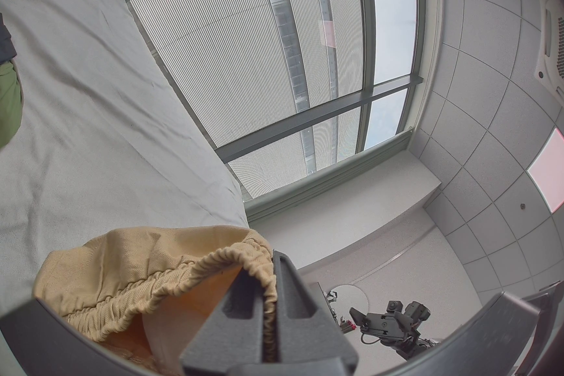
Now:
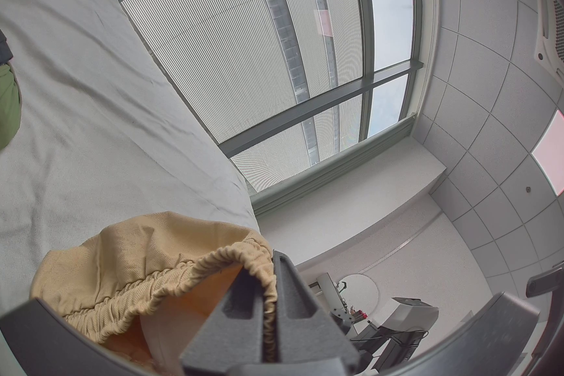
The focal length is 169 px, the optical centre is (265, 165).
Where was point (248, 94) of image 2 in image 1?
[248, 100]
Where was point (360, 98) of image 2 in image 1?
[358, 110]
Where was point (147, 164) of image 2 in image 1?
[143, 167]
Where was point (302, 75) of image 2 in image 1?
[303, 84]
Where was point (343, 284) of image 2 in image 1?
[334, 294]
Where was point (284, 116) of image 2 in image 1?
[283, 124]
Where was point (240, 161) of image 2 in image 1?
[236, 167]
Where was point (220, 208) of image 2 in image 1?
[213, 213]
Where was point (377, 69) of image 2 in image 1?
[376, 82]
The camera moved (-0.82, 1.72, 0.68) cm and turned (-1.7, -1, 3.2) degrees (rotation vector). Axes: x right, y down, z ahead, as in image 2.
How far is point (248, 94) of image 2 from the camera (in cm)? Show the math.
In image 1: (248, 100)
Lens distortion: small
Without the rotation = (248, 100) rotated by (1.7, 1, -3.2) degrees = (247, 95)
Shift in x = 247 - 248 = -1 px, too small to triangulate
Depth: about 130.1 cm
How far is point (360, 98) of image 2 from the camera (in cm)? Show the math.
In image 1: (358, 110)
Lens distortion: too large to triangulate
Depth: about 162.0 cm
